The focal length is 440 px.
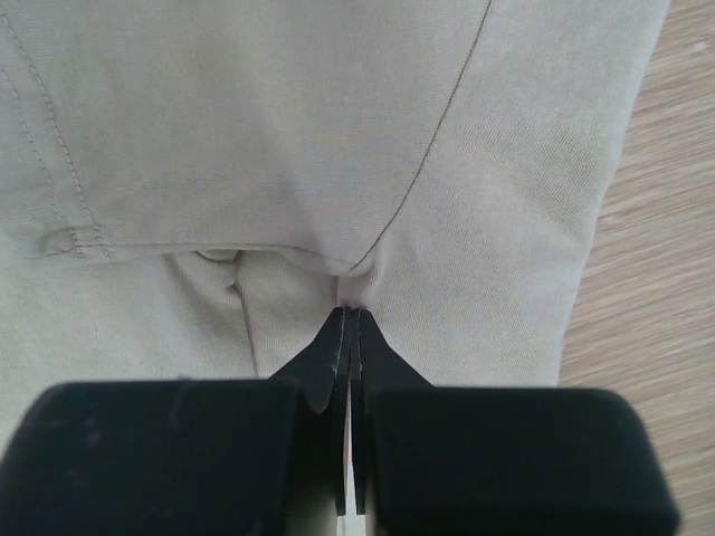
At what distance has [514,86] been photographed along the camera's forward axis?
0.13 m

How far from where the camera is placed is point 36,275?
5.36 inches

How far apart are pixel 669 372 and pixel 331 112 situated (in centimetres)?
18.7

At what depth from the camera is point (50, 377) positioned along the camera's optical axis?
0.495 ft

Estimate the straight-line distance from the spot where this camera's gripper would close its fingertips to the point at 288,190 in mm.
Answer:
48

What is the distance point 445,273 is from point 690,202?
0.10m

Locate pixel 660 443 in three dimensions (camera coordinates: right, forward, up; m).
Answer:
(0.151, 0.216, -0.088)

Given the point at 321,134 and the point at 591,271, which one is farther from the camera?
the point at 591,271

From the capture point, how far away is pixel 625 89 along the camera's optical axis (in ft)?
0.43

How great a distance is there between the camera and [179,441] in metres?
0.03

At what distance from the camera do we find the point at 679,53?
0.440 feet

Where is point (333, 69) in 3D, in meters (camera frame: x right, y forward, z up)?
(-0.007, 0.120, 0.055)

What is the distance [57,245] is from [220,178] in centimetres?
5.4

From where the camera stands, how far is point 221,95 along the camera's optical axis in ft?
0.39

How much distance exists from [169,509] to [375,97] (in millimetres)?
117

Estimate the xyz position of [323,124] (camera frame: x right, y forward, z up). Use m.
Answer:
(-0.010, 0.127, 0.042)

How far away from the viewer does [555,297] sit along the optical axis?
0.16 meters

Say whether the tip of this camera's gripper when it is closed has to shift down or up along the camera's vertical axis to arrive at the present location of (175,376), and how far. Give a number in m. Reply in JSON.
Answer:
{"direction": "down", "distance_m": 0.022}

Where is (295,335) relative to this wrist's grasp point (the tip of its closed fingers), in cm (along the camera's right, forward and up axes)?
(-2.0, 0.9, -0.7)

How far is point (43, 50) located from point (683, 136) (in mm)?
193

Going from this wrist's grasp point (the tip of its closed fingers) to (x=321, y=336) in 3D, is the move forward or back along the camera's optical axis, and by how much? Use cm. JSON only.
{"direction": "back", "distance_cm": 3.4}

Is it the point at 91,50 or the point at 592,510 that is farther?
the point at 91,50

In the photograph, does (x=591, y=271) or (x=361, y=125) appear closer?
(x=361, y=125)

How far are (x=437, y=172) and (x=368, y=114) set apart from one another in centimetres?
2.8

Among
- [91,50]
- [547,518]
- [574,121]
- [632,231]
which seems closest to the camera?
[547,518]

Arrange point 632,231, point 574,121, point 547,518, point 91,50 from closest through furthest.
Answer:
point 547,518
point 91,50
point 574,121
point 632,231

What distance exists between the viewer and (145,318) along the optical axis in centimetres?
14.7
